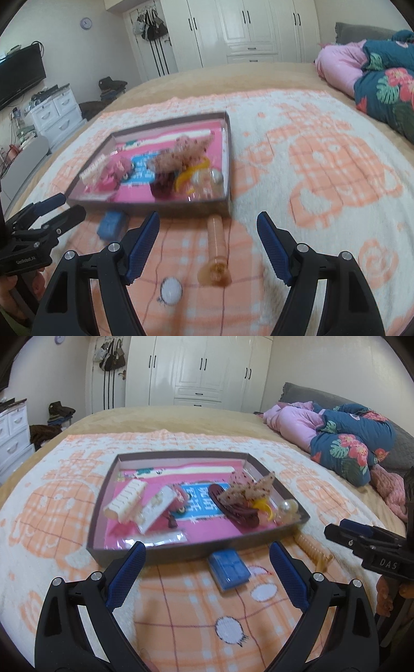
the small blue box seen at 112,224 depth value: 7.1 in.
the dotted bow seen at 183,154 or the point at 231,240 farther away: The dotted bow seen at 183,154.
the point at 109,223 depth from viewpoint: 7.2 in.
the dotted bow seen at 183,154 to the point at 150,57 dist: 134.7 in.
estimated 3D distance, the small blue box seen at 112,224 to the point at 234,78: 33.2 in.
